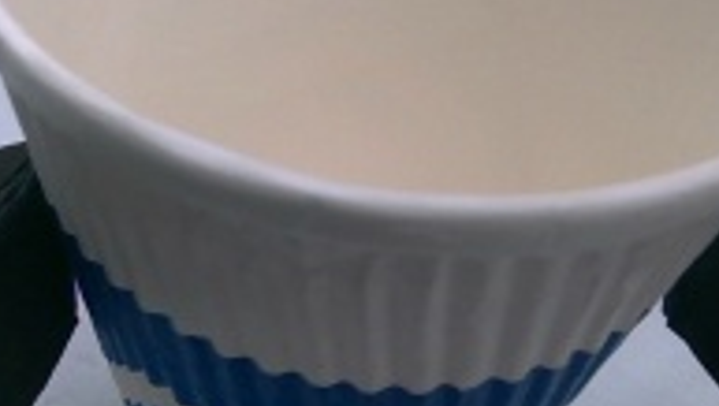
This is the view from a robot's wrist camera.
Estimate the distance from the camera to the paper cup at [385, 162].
121 millimeters
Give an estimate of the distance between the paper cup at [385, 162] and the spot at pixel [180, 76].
34 millimeters
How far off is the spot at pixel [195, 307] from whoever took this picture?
60 millimeters
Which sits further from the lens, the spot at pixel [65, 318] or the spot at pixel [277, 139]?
the spot at pixel [277, 139]
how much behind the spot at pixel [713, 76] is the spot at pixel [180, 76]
20 millimeters
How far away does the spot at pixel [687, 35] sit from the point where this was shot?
86 millimeters
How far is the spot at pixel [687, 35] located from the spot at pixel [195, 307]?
59 millimeters
